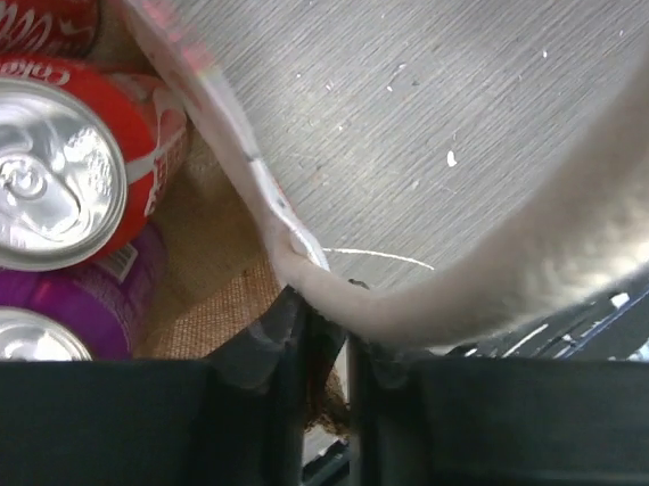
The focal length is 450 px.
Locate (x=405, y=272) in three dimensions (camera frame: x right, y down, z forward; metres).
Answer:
(0.053, 0.019, 0.289)

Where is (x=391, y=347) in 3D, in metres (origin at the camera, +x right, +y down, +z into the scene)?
(0.013, 0.020, 0.085)

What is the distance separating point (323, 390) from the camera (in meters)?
0.120

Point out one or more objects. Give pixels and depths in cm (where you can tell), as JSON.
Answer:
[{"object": "cream handle", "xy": [561, 222]}, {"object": "purple can", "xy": [77, 303], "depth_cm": 14.8}]

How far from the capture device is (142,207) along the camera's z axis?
0.459 feet

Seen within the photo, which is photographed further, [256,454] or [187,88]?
[187,88]

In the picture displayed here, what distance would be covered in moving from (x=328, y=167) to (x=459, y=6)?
0.112 meters

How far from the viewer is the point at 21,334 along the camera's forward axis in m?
0.139

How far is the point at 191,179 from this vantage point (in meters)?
0.243

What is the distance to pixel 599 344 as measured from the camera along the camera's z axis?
13.34 inches

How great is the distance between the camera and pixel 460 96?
0.828 feet

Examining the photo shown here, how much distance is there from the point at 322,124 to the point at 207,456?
0.728 ft

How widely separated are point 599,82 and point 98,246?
0.286 metres

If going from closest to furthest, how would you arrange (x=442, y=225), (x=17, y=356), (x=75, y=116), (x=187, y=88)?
(x=75, y=116), (x=17, y=356), (x=187, y=88), (x=442, y=225)

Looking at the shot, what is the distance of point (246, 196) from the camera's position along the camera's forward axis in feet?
0.810

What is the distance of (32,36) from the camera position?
0.146m

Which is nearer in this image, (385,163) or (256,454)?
(256,454)

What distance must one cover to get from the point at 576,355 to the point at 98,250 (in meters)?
0.344
